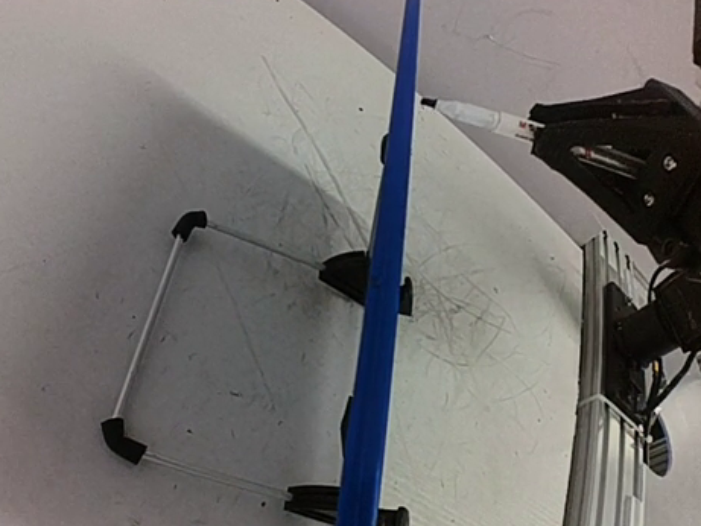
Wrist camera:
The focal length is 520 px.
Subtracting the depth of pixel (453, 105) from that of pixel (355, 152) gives 25.7 cm.
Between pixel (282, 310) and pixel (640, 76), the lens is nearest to pixel (282, 310).
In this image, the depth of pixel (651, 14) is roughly 48.7 cm.
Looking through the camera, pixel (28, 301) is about 23.5 cm away.
